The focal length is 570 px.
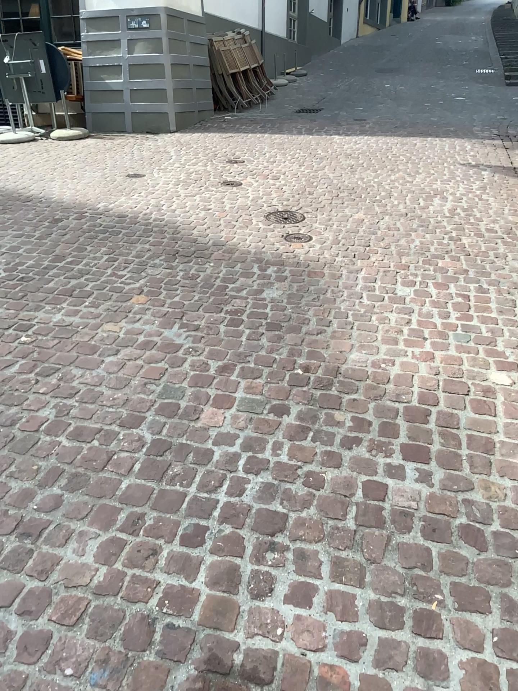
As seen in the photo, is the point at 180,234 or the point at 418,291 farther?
the point at 180,234

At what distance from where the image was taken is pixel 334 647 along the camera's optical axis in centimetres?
143

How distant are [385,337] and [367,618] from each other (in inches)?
60.6

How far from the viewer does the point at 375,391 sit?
2412 mm

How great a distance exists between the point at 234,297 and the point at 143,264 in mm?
746

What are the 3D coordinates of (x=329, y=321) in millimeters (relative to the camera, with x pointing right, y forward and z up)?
(366, 2951, 86)

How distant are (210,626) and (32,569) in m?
0.54

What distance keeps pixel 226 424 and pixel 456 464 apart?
847mm

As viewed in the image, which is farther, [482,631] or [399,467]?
[399,467]

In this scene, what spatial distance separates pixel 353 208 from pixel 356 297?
62.3 inches

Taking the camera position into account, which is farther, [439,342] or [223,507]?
[439,342]

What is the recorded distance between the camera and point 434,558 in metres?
1.67

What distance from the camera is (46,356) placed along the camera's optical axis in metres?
2.63

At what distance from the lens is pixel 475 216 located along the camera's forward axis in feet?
14.3

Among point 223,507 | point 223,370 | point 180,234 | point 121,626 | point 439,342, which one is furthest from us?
point 180,234

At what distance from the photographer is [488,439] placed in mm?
2129

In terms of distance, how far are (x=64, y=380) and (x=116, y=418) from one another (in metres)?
0.38

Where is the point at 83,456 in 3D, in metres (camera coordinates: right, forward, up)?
(-0.62, 2.03, -0.42)

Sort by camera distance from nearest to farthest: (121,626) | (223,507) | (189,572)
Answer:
(121,626) < (189,572) < (223,507)

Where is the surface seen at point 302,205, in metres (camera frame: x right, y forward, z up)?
(0.35, 4.61, 1.06)

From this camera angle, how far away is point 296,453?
2068 mm

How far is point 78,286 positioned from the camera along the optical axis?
3.31m

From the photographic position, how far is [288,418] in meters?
2.25
